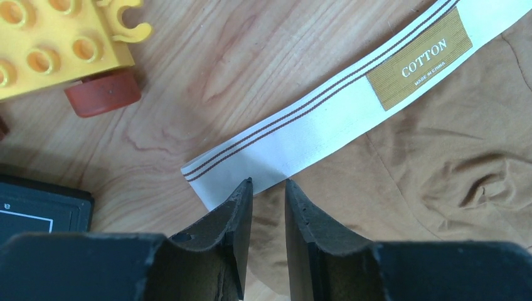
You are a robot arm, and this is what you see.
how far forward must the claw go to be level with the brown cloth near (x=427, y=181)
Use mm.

12 mm

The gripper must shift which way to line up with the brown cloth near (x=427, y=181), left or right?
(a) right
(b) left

(a)

